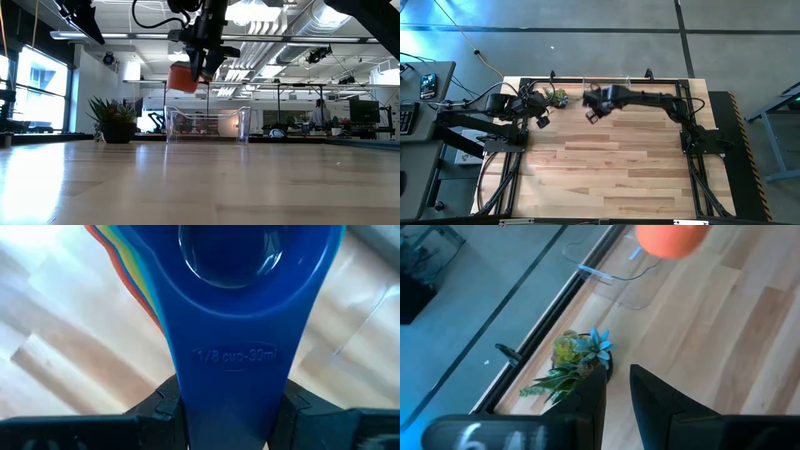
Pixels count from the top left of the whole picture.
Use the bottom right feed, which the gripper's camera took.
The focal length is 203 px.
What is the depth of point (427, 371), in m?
1.806
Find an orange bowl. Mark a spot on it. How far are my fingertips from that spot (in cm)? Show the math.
Where the fingertips would meet: at (620, 374), depth ≈ 11.0 cm
Orange bowl: at (672, 237), depth ≈ 20.6 cm
Ahead = object depth - fingertip depth = 20.6 - 11.0 = 9.6 cm
Right of the fingertips ≈ 6.2 cm
Down from the fingertips ≈ -12.3 cm
Total distance = sqrt(ahead^2 + right^2 + down^2) = sqrt(9.6^2 + 6.2^2 + (-12.3)^2) = 16.8 cm
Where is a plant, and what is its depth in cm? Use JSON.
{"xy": [578, 355], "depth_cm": 30.4}
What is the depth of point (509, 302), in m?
1.828
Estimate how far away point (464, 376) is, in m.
1.650
